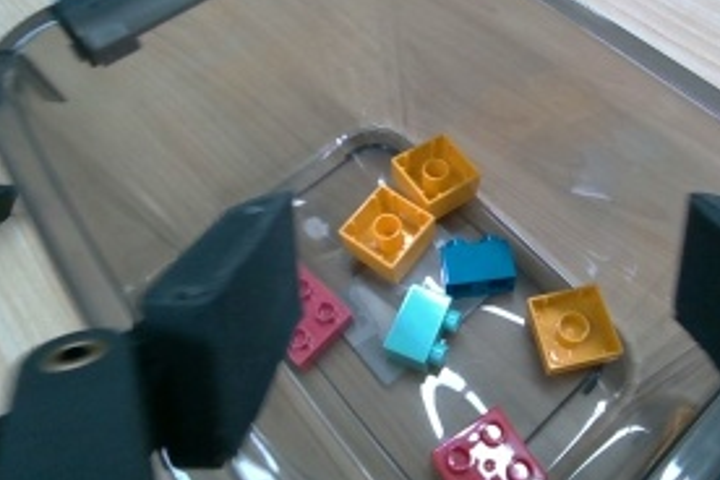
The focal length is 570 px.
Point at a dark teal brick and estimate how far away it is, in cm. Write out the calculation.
Location: (478, 264)
Edges: (442, 266), (515, 266)
Span in the image = 515 - 442 = 73 px
Physical span ≈ 3.3 cm
Distance from the camera = focal length * physical span / span in the image = 570 * 3.3 / 73 = 25.8 cm
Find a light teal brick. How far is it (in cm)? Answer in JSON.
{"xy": [421, 324], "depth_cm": 24.0}
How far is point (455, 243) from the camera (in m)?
0.262
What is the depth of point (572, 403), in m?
0.238
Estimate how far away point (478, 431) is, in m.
0.213
